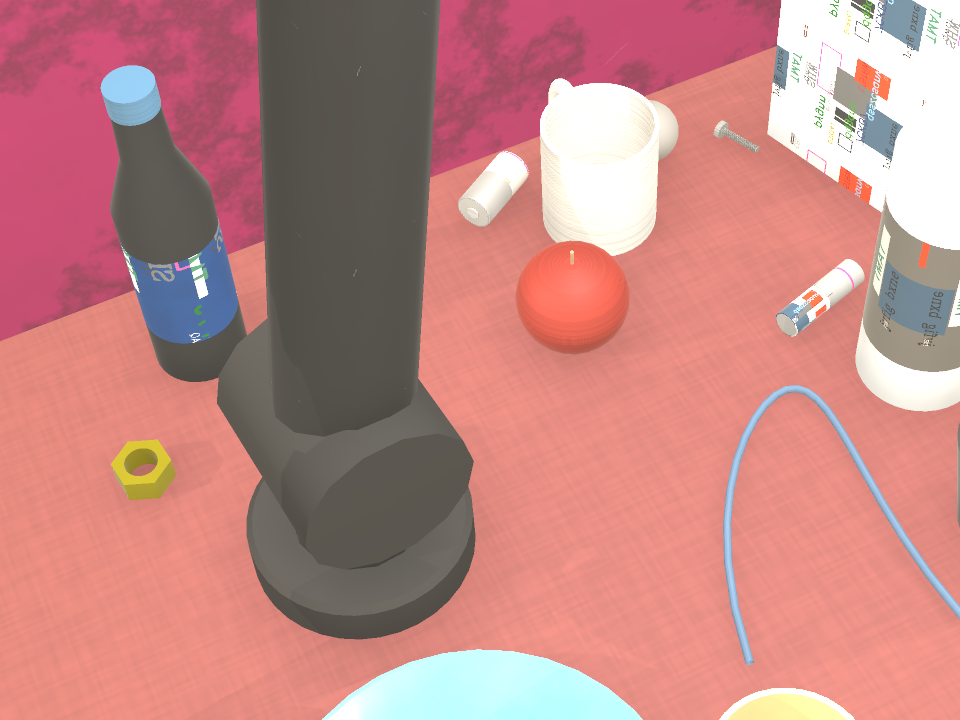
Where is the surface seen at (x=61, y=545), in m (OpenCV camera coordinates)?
(-0.251, 0.111, 1.063)

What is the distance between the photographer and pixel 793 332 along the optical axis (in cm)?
112.5

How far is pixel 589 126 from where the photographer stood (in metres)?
1.188

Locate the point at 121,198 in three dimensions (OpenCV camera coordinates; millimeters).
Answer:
(-207, -93, 1020)

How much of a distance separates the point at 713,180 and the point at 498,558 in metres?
0.334

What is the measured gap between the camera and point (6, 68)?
1.208 meters

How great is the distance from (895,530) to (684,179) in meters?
0.308

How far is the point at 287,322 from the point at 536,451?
274 mm

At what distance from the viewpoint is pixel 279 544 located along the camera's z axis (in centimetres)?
101.4

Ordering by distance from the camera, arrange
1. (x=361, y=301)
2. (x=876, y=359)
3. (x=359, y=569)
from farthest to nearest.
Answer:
(x=876, y=359) > (x=359, y=569) > (x=361, y=301)

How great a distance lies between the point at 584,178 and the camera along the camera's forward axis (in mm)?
1124

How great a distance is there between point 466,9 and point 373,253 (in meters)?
0.591

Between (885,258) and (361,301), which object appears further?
(885,258)

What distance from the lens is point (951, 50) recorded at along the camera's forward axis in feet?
3.447

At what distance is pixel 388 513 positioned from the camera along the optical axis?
93.8 centimetres

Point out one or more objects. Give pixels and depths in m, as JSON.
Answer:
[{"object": "battery", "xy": [493, 189], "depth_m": 1.191}, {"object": "bolt", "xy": [724, 130], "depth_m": 1.237}]

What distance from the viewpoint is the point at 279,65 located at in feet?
2.431

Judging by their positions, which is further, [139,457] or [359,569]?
[139,457]
